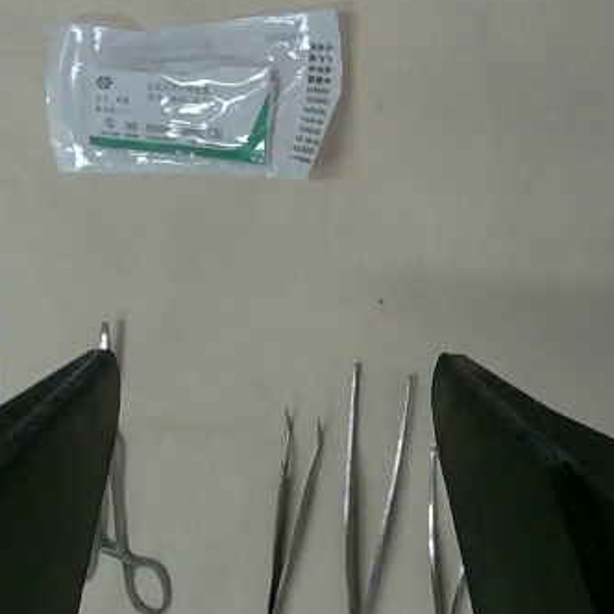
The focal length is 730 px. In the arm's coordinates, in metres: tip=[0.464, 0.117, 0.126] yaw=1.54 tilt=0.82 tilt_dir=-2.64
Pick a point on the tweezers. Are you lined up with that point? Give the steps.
Tweezers: at (359, 601)
Where the gripper would land if lowered vertically: (424, 268)
Offset right in the image ≈ -0.019 m
Offset up in the image ≈ -0.135 m
Image right, in the arm's axes = (cos(yaw), sin(yaw)) = (cos(1.54), sin(1.54)) = (0.031, 1.000)
Image up, in the arm's axes = (-sin(yaw), cos(yaw)) = (-1.000, 0.031)
Move = offset right × image right + offset up × image up = -0.019 × (0.031, 1.000) + (-0.135) × (-1.000, 0.031) = (0.134, -0.023) m
Goal = tip + move = (0.464, 0.117) + (0.134, -0.023) = (0.598, 0.094) m
Distance to move = √(0.134² + (-0.023)²) = 0.136 m
Lined up (within 0.02 m)? 0.136 ≥ 0.02, so no
